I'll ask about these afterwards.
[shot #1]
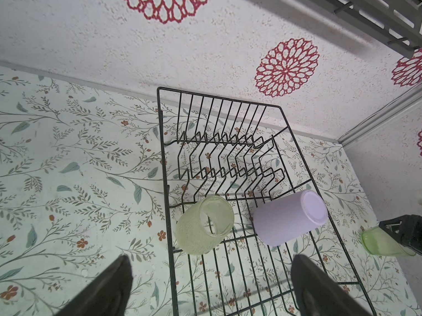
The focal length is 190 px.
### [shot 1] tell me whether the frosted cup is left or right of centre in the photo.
right

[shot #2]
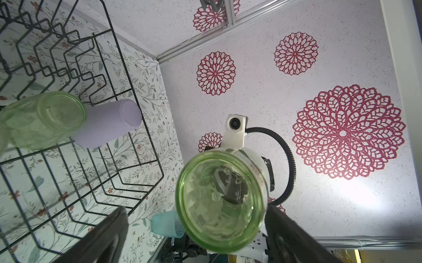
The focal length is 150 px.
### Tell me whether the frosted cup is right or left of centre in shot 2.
left

